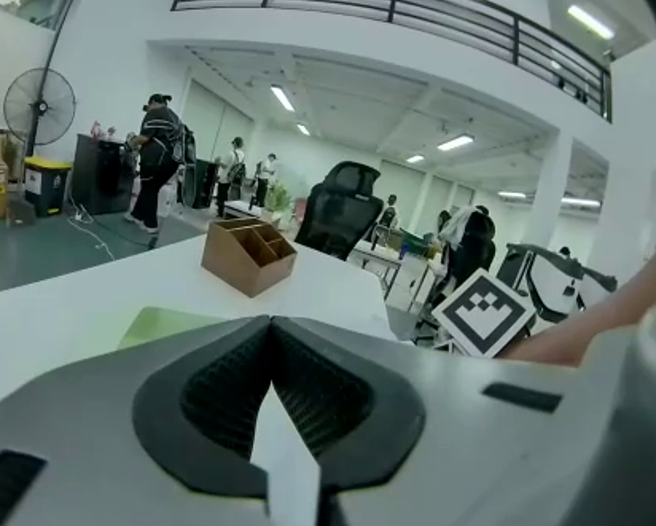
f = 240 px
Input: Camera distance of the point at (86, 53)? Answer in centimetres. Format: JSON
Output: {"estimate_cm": 110.5}
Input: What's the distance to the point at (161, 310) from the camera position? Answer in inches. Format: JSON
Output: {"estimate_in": 10.7}
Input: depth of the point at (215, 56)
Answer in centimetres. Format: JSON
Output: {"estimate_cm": 266.6}
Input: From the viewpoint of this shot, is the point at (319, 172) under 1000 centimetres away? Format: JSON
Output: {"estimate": true}
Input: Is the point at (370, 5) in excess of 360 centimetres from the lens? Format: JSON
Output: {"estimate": false}
